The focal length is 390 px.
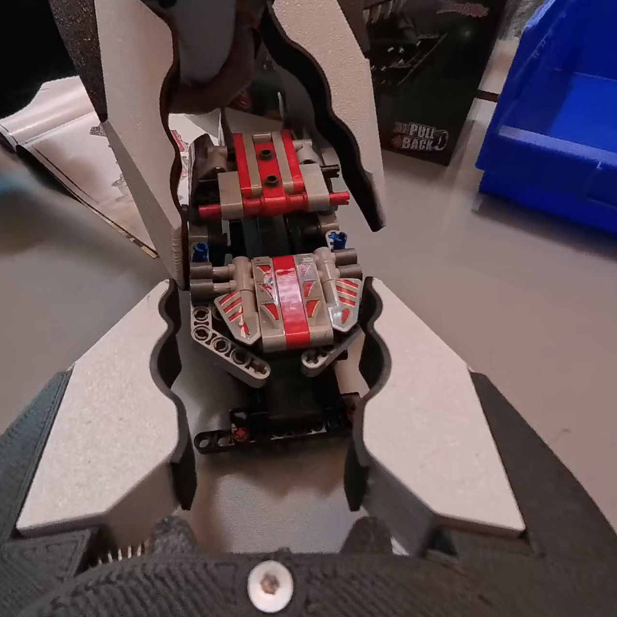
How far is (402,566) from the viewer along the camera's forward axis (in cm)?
5.2

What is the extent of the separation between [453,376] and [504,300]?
0.167 m

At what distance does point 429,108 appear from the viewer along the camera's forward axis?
0.987 feet

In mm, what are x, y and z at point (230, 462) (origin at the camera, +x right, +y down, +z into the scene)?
(-35, 68, 167)

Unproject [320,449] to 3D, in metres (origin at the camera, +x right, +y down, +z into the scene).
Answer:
(0.004, 0.064, 0.174)

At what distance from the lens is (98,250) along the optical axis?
0.244m

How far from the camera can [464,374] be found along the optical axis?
0.305ft

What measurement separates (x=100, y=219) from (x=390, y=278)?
0.204m

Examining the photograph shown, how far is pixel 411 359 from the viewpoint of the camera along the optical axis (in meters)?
0.096

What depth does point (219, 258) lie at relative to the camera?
0.154m

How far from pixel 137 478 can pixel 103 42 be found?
141 mm

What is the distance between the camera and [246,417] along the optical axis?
0.515 ft

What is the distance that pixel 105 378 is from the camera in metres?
0.082

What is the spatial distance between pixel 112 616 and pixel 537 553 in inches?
2.33

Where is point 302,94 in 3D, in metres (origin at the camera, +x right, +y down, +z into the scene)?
(-0.004, -0.095, 0.177)

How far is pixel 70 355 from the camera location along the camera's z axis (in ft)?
0.636
